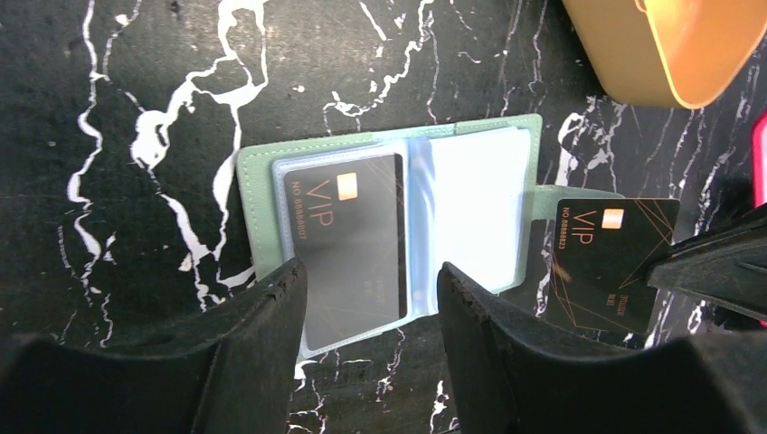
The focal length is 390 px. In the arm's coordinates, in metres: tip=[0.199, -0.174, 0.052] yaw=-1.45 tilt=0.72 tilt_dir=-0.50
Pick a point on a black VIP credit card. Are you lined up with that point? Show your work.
Black VIP credit card: at (613, 232)
Going straight down, the gripper lands at: (343, 244)
Gap right in the image ≈ 0.132 m
Gap up in the image ≈ -0.003 m
Image right, in the arm's axes = (cos(yaw), sin(yaw)) = (cos(-1.45), sin(-1.45)) = (0.121, -0.993)
Image up, in the arm's axes = (-sin(yaw), cos(yaw)) = (0.993, 0.121)
Move = gap right × image right + gap up × image up = 0.132 × (0.121, -0.993) + (-0.003) × (0.993, 0.121) = (0.013, -0.131) m
Goal = tip + move = (0.199, -0.174) + (0.013, -0.131) = (0.212, -0.305) m
Distance to move = √(0.013² + (-0.131)²) = 0.132 m
Lined up (within 0.02 m)? 0.132 ≥ 0.02, so no
